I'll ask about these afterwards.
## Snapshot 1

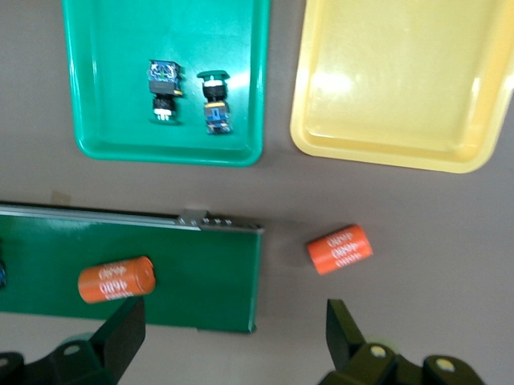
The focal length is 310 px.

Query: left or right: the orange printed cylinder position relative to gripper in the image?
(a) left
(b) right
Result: (b)
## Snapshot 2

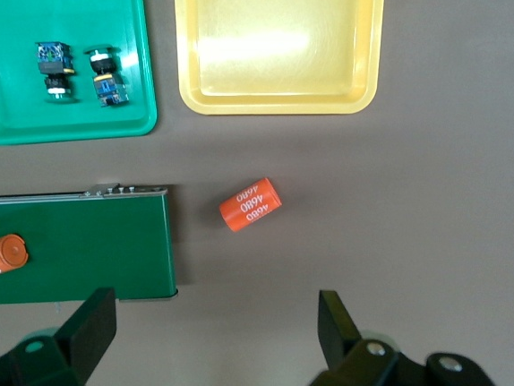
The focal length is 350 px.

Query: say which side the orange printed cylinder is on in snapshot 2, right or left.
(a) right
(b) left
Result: (b)
